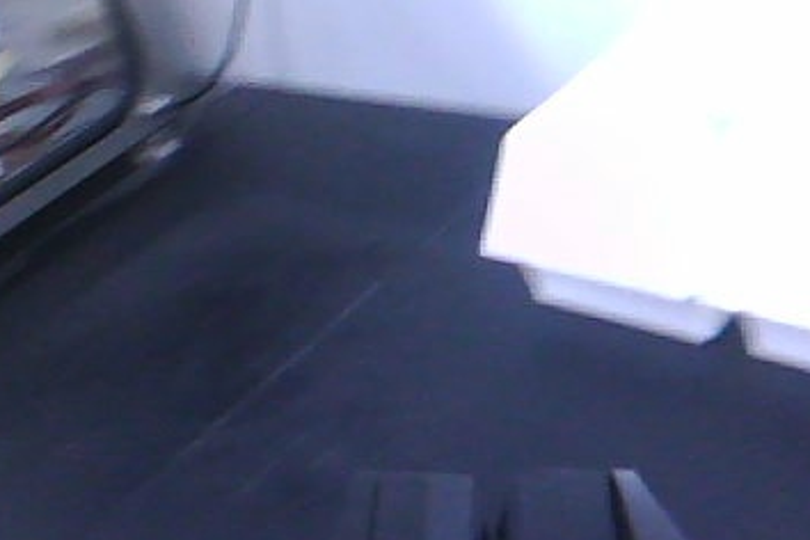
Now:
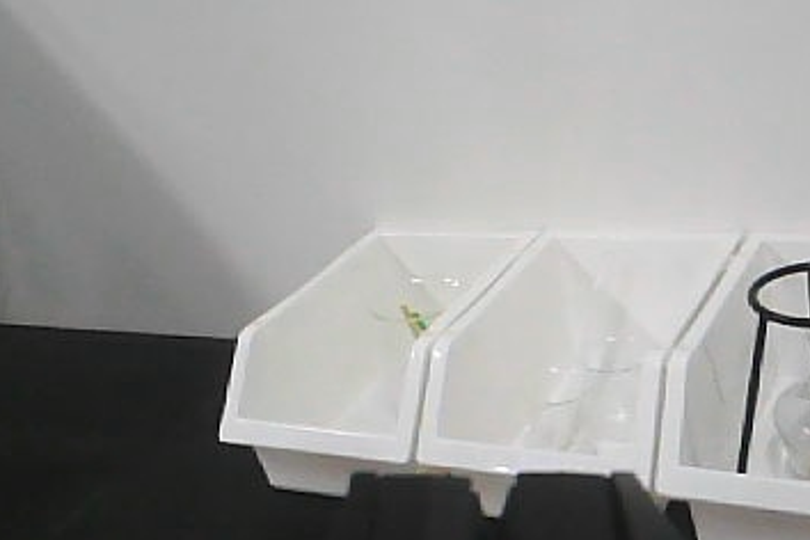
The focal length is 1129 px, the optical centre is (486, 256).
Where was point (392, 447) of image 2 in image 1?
[674, 277]
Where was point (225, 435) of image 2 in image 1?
[485, 251]
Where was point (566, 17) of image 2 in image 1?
out of view
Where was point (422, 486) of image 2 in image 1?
on the gripper
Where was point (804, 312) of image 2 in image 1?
out of view
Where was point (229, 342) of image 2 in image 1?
[511, 118]
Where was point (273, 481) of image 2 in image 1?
[546, 292]
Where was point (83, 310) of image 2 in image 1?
[366, 75]
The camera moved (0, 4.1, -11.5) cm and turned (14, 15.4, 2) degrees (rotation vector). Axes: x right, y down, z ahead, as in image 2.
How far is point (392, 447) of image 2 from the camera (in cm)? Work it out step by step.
Match in image 1: (674, 277)
Lens distortion: small
Corrected for the turn = (674, 277) rotated by (-14, -15.4, -2) degrees = (374, 559)
Shift in y = 559 − 447 = 112 px
Pixels from centre = 559 − 256 = 303 px
Depth = (focal length × move down − pixels from centre × move ahead) / shift = (1129 × 4.1 − 303 × (-11.5)) / 112 = (4628.9 − (-3484.5)) / 112 = 8113.4 / 112 = 72.4 cm
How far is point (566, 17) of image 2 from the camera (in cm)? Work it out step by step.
Match in image 1: out of view, so can't triangulate
Depth by eye ≈ 78.8 cm
